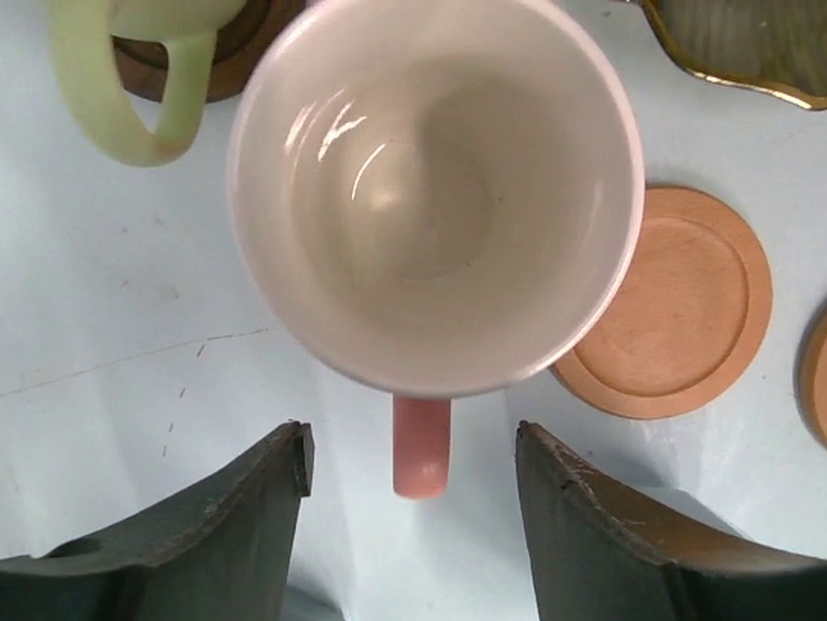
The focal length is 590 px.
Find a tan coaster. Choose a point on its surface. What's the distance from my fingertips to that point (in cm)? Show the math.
Where the fingertips would meet: pixel (409, 440), depth ≈ 14.9 cm
Tan coaster: pixel (682, 327), depth ≈ 23.1 cm
Forward = object depth − fingertip depth = 23.1 − 14.9 = 8.2 cm
Right of the fingertips ≈ 10.6 cm
Down from the fingertips ≈ -3.4 cm
Total distance = √(forward² + right² + down²) = √(8.2² + 10.6² + (-3.4)²) = 13.8 cm
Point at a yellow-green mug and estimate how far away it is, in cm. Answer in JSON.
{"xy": [184, 26], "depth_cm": 17.2}
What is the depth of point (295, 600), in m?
0.245
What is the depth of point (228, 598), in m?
0.091
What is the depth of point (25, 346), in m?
0.232
